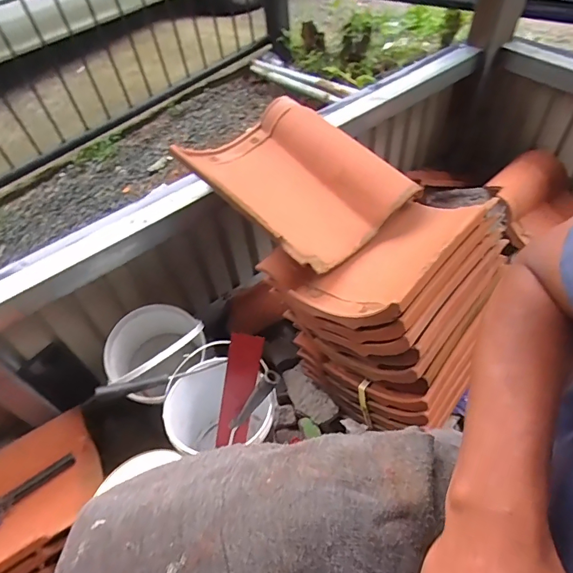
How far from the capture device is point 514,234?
3.118 ft

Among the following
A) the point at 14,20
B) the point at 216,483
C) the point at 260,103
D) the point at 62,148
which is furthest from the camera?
the point at 260,103

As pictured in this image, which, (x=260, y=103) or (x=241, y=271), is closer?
(x=241, y=271)

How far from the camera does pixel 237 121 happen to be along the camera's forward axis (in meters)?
1.99

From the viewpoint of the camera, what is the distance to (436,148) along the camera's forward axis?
4.151ft

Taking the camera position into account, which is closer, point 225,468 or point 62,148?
point 225,468

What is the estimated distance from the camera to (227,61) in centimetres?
224.7

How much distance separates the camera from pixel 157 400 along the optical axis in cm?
71.8

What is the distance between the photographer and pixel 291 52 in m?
2.37

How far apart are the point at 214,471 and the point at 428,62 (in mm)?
982

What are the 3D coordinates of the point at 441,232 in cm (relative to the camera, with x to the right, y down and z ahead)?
(26.1, -9.0, 70.1)

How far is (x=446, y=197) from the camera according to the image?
3.581 feet

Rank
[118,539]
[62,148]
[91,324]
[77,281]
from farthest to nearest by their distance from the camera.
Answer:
[62,148], [91,324], [77,281], [118,539]

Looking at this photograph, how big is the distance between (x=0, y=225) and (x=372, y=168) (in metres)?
1.73

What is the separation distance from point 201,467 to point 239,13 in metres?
2.61

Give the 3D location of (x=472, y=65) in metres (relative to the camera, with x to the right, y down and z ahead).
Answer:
(0.449, -0.534, 1.005)

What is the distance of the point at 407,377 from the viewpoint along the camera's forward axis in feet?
1.91

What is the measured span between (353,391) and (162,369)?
1.068ft

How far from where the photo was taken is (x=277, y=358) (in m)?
0.92

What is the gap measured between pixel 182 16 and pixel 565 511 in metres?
2.30

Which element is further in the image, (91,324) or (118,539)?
(91,324)

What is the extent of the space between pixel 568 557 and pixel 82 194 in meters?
1.97

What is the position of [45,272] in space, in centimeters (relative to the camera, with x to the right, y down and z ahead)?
(-38.8, -2.2, 67.0)
